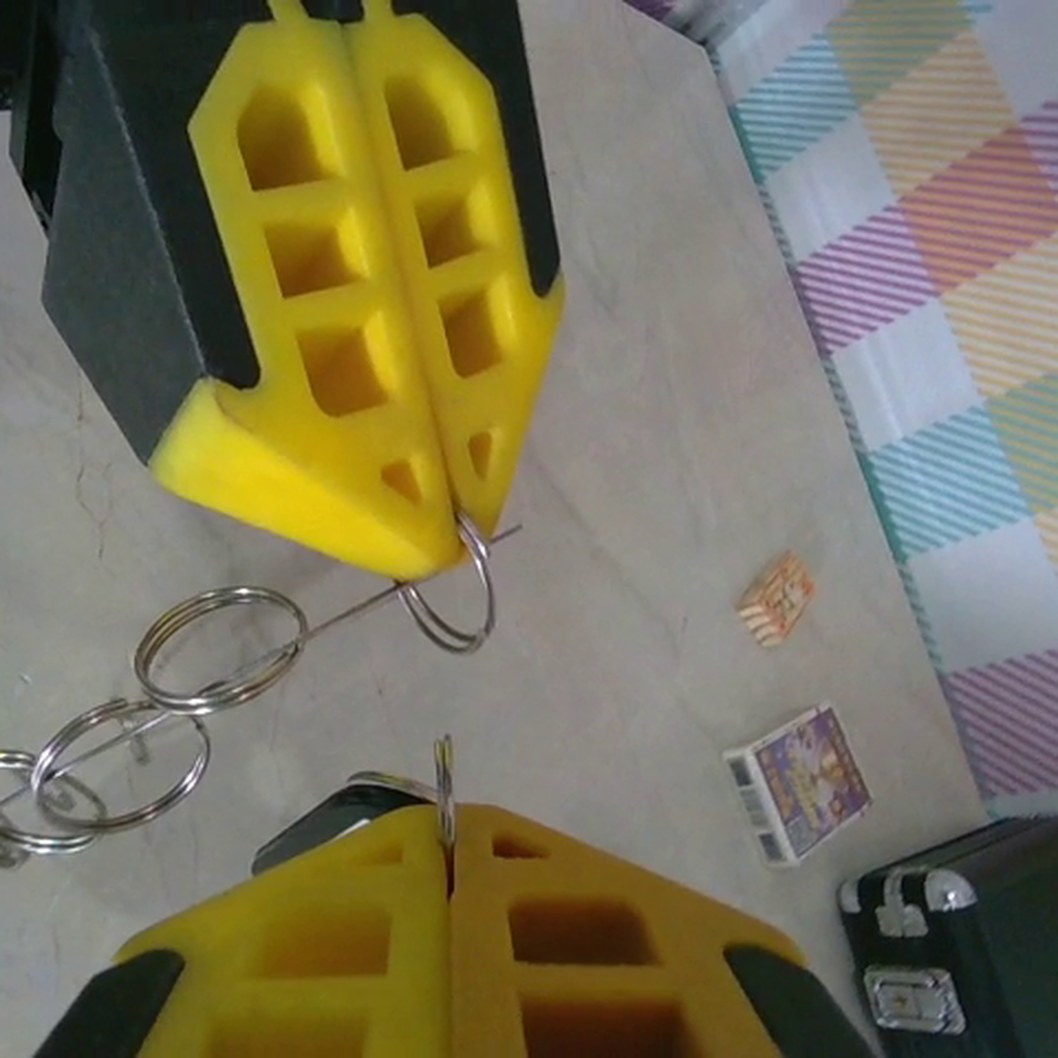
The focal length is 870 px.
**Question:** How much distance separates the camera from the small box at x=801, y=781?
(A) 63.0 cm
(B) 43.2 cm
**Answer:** (B)

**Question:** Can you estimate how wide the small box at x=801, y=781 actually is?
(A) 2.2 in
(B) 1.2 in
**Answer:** (A)

